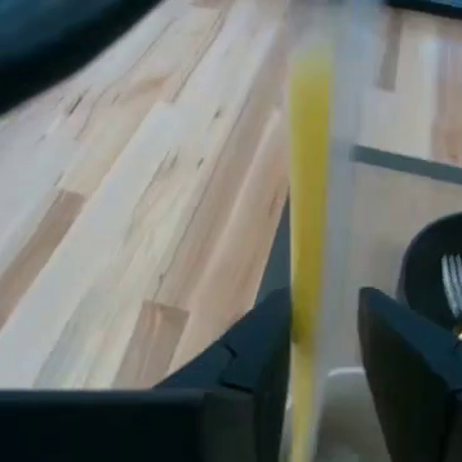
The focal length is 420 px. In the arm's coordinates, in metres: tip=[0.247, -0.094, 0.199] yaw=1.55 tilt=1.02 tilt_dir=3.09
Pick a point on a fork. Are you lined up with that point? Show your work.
Fork: pixel (461, 284)
Going straight down, the gripper lands: below the picture
Error right in the picture ≈ 0.138 m
Error up in the picture ≈ 0.127 m
Picture right, in the arm's axes = (cos(yaw), sin(yaw)) = (cos(1.55), sin(1.55)) = (0.021, 1.000)
Picture up, in the arm's axes = (-sin(yaw), cos(yaw)) = (-1.000, 0.021)
Move = error right × picture right + error up × picture up = 0.138 × (0.021, 1.000) + 0.127 × (-1.000, 0.021) = (-0.124, 0.141) m
Goal = tip + move = (0.247, -0.094) + (-0.124, 0.141) = (0.123, 0.047) m
Length of the move = √((-0.124)² + 0.141²) = 0.188 m
Lined up (within 0.02 m)? 0.188 ≥ 0.02, so no
